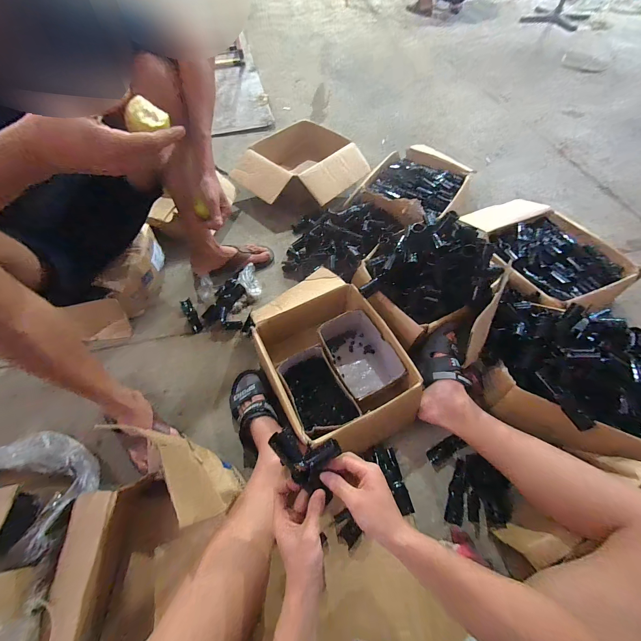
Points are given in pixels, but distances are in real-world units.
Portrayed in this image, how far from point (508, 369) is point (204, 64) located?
948 mm

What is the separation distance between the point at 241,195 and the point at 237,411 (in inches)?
33.65

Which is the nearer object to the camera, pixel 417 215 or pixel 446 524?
pixel 446 524

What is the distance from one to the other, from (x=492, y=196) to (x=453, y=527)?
1.238m

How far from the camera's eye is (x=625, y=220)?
1070mm

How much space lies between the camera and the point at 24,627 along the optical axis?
464mm

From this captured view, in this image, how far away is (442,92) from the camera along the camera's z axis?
5.525 ft

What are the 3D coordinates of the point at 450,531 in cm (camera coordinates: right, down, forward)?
(26.7, 43.7, 58.5)

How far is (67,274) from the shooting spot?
634mm

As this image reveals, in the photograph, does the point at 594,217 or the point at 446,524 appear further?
the point at 594,217

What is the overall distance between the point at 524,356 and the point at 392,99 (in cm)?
178.5

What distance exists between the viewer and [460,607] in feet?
1.114

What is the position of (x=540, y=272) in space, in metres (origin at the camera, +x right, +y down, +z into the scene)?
(0.649, -0.141, 0.836)

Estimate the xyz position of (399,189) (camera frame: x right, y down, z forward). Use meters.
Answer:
(0.290, -0.482, 1.045)

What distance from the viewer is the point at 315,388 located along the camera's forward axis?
28.02 inches

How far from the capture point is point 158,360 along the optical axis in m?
0.794

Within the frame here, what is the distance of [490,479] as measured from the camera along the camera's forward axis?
0.619 m

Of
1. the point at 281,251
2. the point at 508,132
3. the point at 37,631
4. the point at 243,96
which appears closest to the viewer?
the point at 37,631

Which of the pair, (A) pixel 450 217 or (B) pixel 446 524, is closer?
(B) pixel 446 524

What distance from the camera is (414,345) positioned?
2.319 feet

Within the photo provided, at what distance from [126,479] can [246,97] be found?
1.978m

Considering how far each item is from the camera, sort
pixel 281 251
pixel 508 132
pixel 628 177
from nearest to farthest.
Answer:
pixel 281 251, pixel 628 177, pixel 508 132

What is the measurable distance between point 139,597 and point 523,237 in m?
1.262
